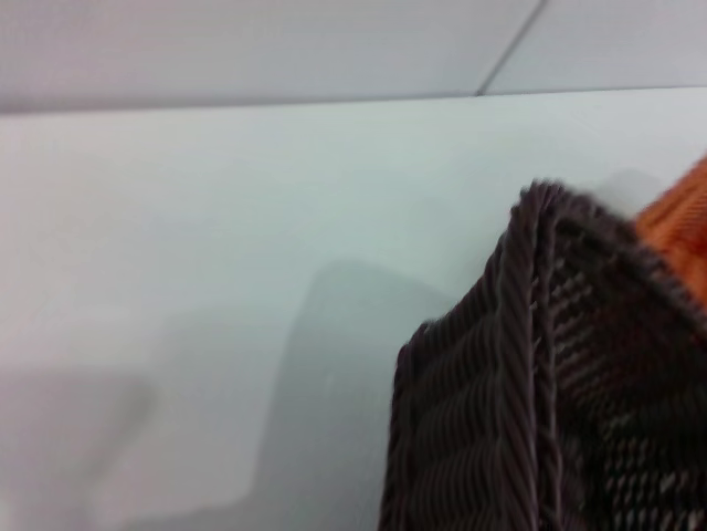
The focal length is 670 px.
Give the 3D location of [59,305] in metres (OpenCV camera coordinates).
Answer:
(-0.160, 0.021, 0.379)

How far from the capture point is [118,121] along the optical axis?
1.479ft

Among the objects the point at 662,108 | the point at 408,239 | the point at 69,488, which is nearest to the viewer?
the point at 69,488

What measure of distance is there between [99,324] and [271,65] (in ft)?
0.753

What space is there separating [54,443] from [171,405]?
0.197 ft

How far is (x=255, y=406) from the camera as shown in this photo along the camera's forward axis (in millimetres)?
385

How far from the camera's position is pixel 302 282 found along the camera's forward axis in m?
0.434

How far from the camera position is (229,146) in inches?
18.51

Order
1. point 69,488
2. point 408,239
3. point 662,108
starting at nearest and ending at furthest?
point 69,488, point 408,239, point 662,108

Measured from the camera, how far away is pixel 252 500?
14.14 inches

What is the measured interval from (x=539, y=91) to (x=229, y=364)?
39.8 centimetres

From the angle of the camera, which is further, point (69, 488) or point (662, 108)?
point (662, 108)

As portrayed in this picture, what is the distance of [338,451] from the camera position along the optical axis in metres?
0.385

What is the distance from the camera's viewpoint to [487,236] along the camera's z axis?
1.649 feet

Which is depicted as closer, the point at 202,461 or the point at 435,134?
the point at 202,461

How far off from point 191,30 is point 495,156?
0.837 ft

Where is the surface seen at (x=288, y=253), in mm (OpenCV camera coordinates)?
(-38, -10, 442)

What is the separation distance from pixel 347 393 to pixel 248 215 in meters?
0.136

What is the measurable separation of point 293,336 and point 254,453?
75 millimetres

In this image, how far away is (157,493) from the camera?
347 mm

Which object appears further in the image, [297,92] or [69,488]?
[297,92]

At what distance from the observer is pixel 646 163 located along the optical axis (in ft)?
1.992

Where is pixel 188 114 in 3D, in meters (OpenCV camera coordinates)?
(-0.110, -0.107, 0.472)
